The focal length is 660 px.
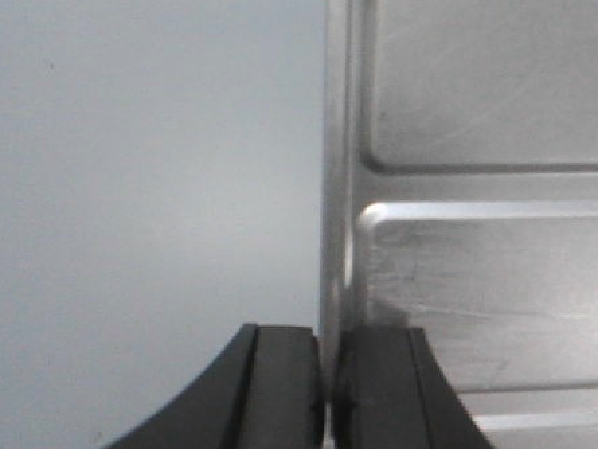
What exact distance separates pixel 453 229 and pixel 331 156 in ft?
0.116

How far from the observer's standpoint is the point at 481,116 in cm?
11.7

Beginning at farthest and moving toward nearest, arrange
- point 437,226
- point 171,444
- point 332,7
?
point 437,226, point 332,7, point 171,444

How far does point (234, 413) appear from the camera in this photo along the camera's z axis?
0.089 metres

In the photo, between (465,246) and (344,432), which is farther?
(465,246)

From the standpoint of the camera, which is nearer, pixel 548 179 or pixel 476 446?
pixel 476 446

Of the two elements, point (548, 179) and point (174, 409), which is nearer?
point (174, 409)

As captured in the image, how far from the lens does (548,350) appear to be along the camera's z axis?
0.147 meters

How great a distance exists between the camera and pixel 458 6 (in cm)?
11.1

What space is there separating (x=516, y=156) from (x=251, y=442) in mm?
79

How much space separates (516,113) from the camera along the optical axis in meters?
0.118

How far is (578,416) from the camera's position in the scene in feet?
0.504

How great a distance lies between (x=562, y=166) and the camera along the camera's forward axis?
134 mm

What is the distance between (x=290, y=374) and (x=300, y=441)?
0.050ft

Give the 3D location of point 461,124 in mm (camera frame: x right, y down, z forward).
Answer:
(29, -18, 117)

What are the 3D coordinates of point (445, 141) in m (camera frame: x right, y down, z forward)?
(0.026, -0.015, 0.118)

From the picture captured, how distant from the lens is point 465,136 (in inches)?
4.65

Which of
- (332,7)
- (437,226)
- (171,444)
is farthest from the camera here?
(437,226)

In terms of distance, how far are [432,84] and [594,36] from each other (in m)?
0.030

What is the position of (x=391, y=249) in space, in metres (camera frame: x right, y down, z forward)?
(0.018, 0.005, 0.130)

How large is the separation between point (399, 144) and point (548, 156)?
0.119 ft

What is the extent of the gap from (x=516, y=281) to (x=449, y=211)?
0.023 metres

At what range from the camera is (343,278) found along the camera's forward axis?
0.122m
